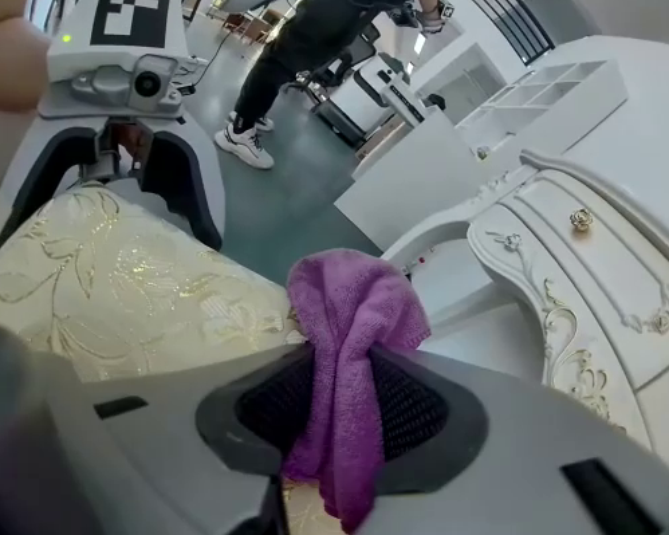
Measured from the camera, the spot at pixel (357,126) is 198.0 cm away.
The range from the camera to the cloth at (346,327) is 11.5 cm.
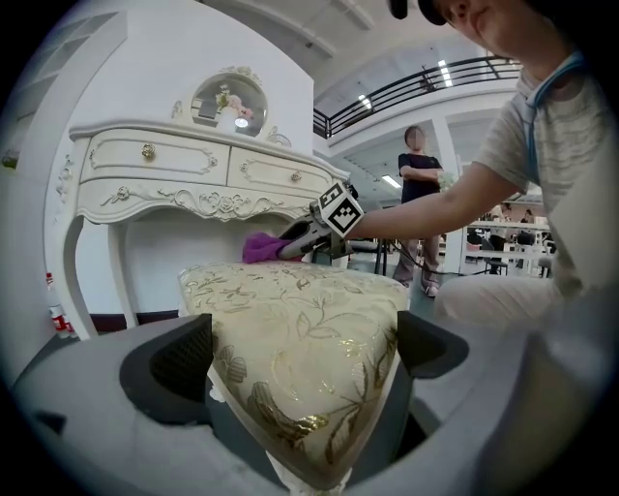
Measured from the camera, the spot at pixel (343,358) is 6.5 cm away.
The range from the camera to the gold-patterned fabric at (300,338) is 7.9 cm.
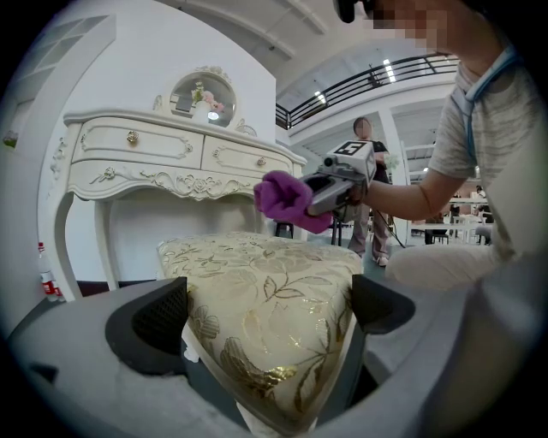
Measured from the camera, the cushion at (258,275) is 10.9 cm away.
The range from the camera to the cloth at (287,199) is 13.6 cm.
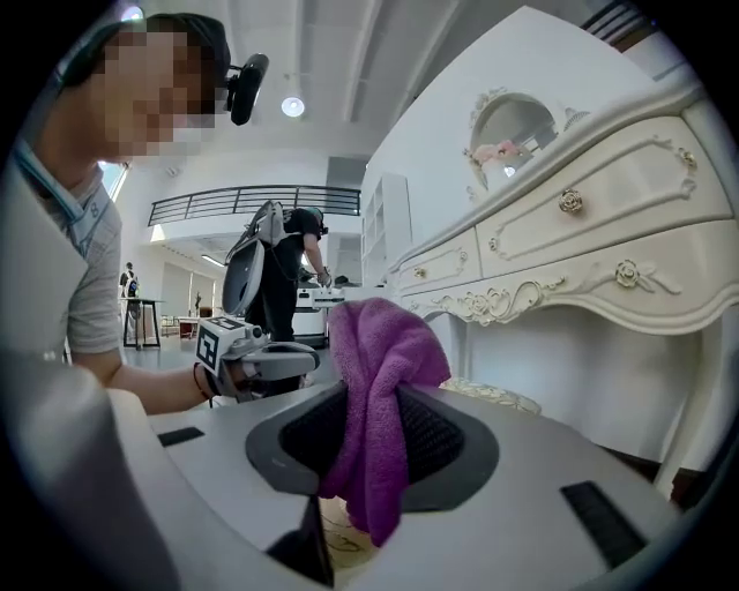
Measured from the camera, the spot at pixel (371,272) is 209.4 cm away.
The range from the camera to the cloth at (375,380) is 10.3 cm.
